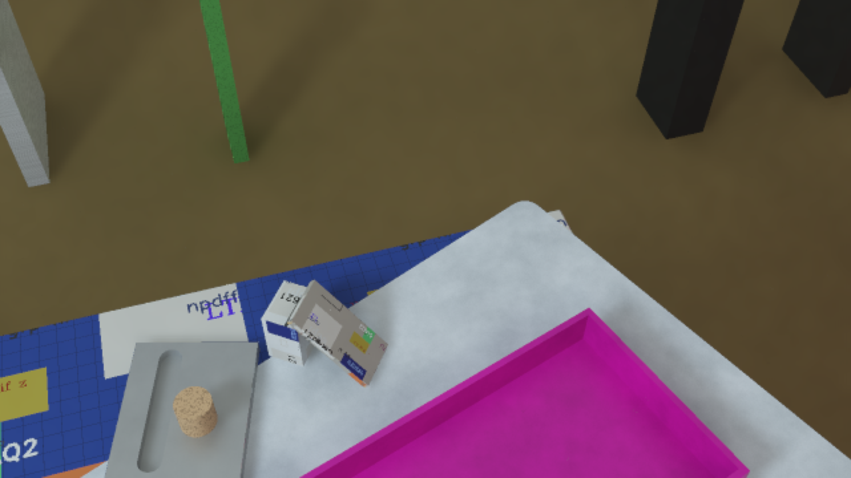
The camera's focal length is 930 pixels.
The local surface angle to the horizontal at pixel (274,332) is 90°.
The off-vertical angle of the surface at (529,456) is 90°.
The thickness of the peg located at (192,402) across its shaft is 3 cm.
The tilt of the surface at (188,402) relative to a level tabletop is 0°.
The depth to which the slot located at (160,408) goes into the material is 1 cm.
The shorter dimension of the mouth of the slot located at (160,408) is 2 cm.
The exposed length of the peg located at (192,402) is 3 cm.
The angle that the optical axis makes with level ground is 49°.
